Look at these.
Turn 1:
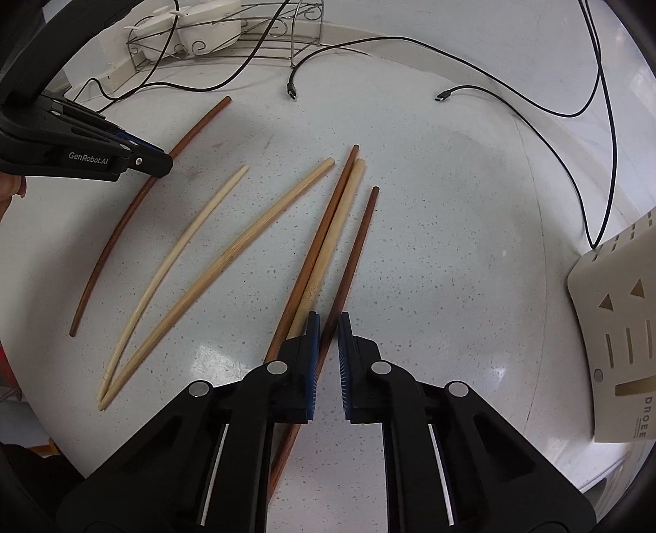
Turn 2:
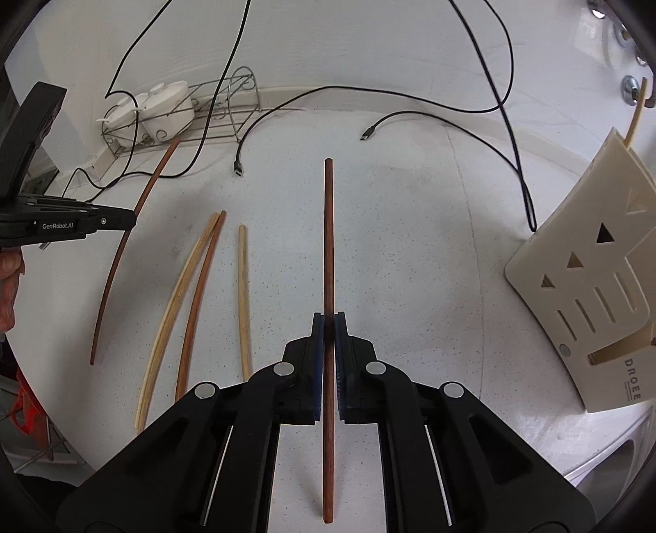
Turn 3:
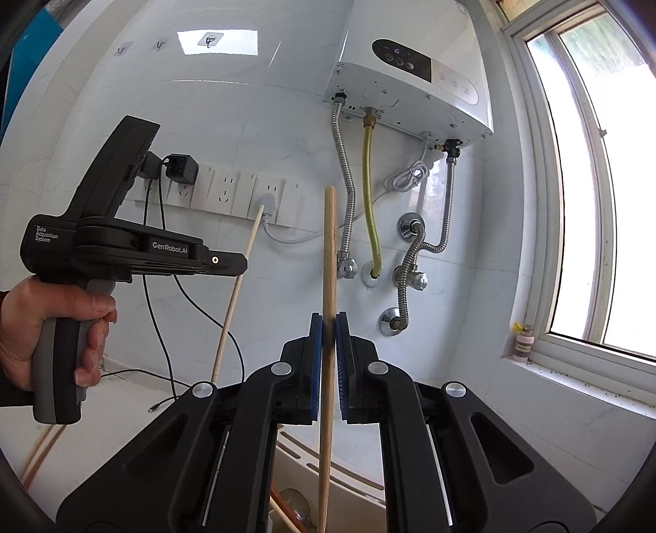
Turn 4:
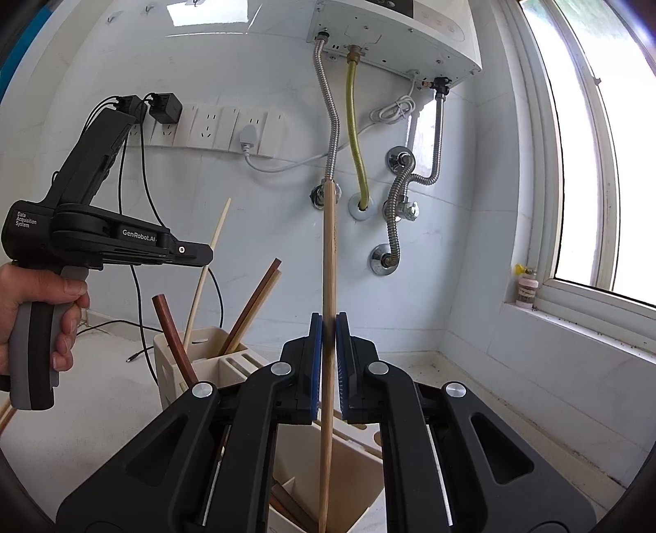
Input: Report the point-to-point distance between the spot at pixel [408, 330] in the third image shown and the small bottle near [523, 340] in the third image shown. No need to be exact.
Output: Somewhere around 11 in.
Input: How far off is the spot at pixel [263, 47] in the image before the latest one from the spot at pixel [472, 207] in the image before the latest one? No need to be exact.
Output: About 26 in, straight-line.
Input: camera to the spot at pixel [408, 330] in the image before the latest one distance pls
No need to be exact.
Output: Maybe 21 in.
